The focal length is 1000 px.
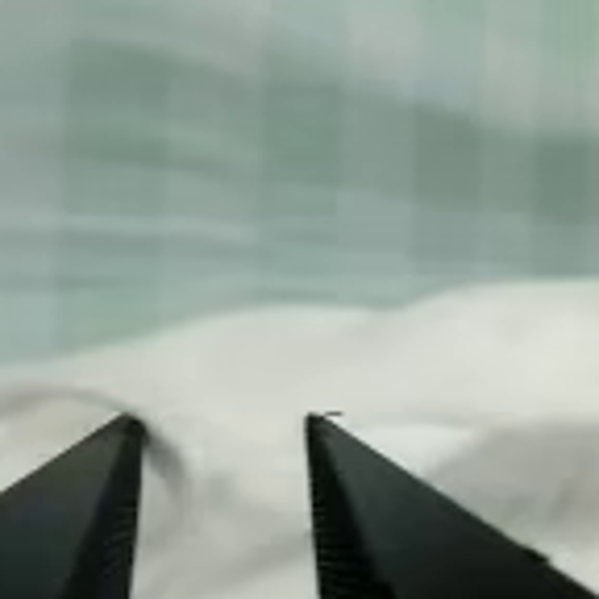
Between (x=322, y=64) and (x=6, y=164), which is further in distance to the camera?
(x=322, y=64)

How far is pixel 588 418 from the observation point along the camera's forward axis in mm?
473

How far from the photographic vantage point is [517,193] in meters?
0.44

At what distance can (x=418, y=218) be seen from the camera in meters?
0.40

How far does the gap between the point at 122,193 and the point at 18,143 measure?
0.04 meters

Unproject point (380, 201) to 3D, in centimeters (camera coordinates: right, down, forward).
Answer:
(3.1, -3.8, 38.9)

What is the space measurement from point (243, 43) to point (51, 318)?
11.9 cm

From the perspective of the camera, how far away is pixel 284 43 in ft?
1.18

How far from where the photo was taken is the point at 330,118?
14.67 inches

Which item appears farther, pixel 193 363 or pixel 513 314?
pixel 513 314

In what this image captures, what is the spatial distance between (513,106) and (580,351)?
0.386 ft

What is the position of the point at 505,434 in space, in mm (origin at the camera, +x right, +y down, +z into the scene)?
(88, 58, 436)

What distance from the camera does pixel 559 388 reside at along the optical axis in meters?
0.46

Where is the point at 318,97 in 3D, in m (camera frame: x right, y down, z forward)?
(0.007, -0.074, 0.369)

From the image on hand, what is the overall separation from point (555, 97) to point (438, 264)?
0.11 m

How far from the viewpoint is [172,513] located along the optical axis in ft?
1.09

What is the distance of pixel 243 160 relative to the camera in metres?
0.35

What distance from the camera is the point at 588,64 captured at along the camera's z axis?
47.0 centimetres

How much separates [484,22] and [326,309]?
148 mm
